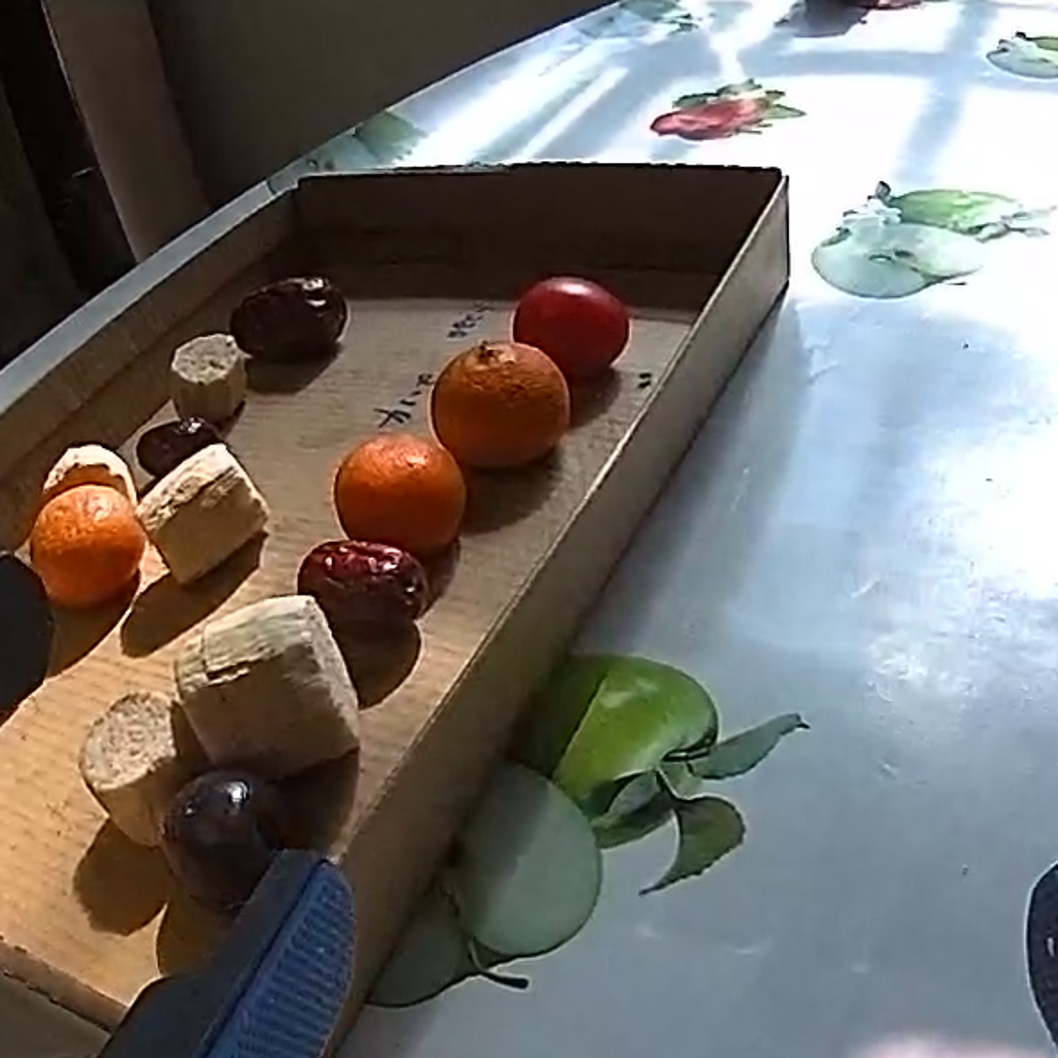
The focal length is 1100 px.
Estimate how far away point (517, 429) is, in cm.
26.9
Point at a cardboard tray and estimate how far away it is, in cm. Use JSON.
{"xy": [79, 917], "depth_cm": 19.2}
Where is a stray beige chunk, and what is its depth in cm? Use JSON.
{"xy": [259, 682], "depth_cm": 19.6}
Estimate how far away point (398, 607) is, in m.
0.231
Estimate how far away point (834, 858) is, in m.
0.188
